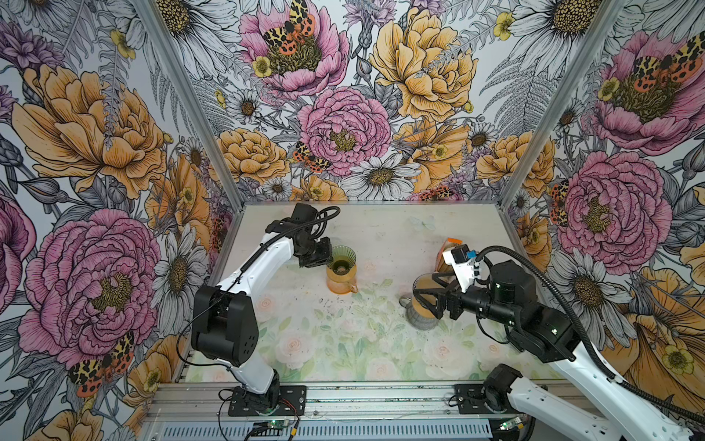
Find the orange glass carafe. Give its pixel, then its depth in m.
(340, 288), 0.960 m
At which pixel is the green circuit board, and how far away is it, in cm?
(505, 425), 72.2 cm
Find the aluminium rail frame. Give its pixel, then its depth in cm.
(422, 411), 74.1 cm
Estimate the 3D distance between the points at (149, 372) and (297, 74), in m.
0.951
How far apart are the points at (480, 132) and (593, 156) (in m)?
0.354
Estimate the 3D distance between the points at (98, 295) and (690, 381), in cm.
125.6
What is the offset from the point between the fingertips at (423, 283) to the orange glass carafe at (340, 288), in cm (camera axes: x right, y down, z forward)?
-22.0, 7.3, 29.4
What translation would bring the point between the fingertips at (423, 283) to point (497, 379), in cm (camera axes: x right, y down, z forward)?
17.7, 22.9, 0.1
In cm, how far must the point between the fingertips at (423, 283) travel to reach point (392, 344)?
29.5
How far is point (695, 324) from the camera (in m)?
0.571
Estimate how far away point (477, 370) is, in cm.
80.8
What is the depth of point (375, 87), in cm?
91.7
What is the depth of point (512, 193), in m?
1.223
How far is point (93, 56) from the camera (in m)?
0.595
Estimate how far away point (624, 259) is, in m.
0.720
